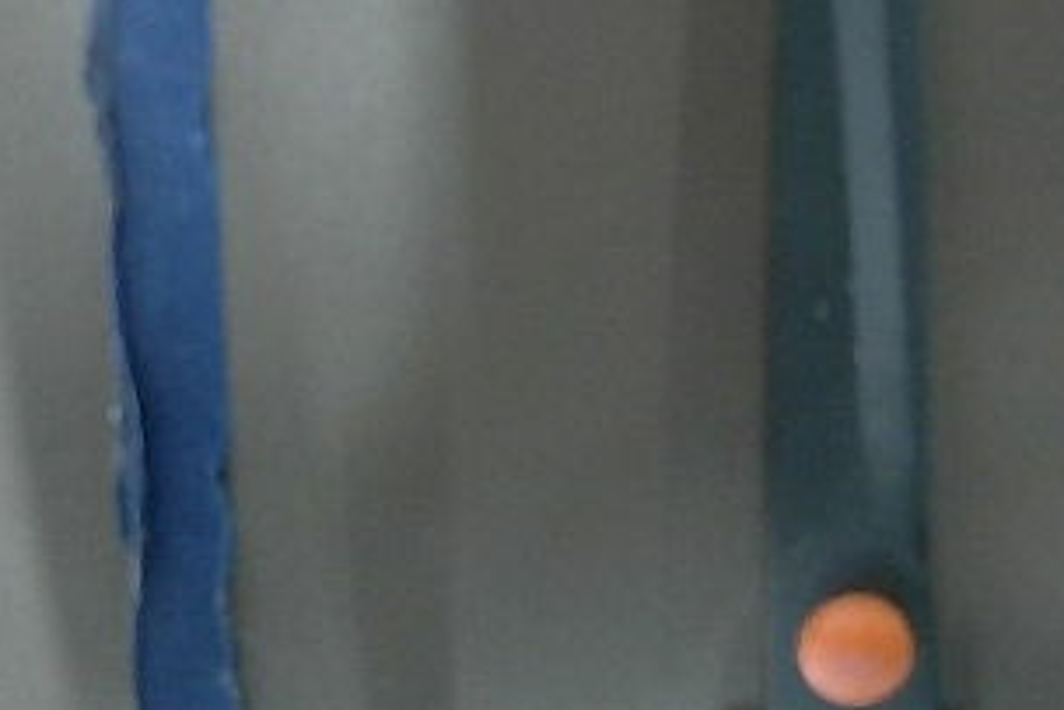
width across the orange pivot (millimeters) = 10
